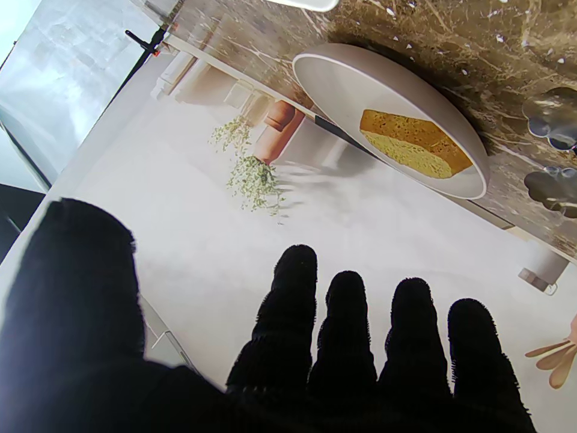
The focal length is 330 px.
- With the point at column 174, row 246 as zero, what's the depth of the point at column 129, row 159, in m? Just the number.
= 0.157
- Need depth of the point at column 461, row 173 from the camera. [m] Just the number.
= 0.328
- From this vantage point, how far off is the point at column 55, row 94, in m? Just the number.
= 3.172
